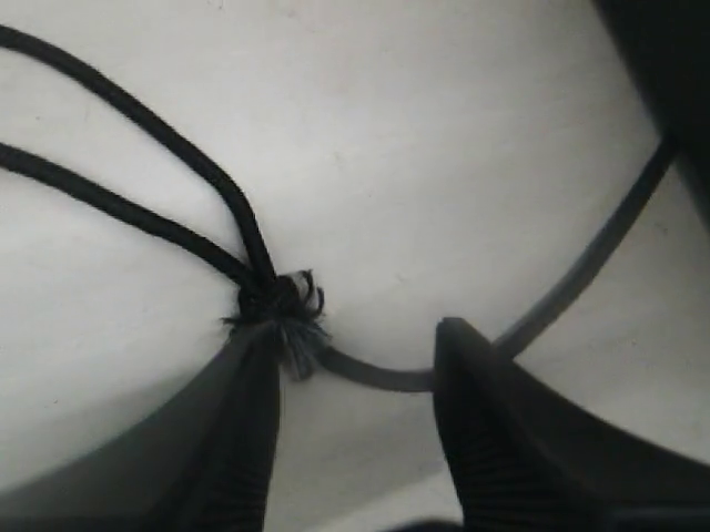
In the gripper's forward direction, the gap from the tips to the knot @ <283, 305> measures 6.6 centimeters.
